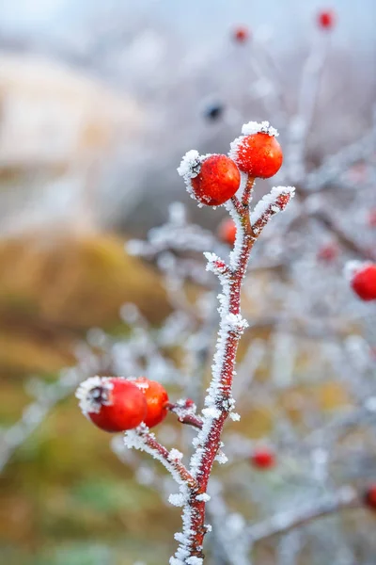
The real-world width of the red berry with frost cap seen at x=112, y=403 is close to 1 centimeter.
Of the two objects, the frost-covered branch seen at x=223, y=348 and the small side branch seen at x=161, y=455, the larger is the frost-covered branch.
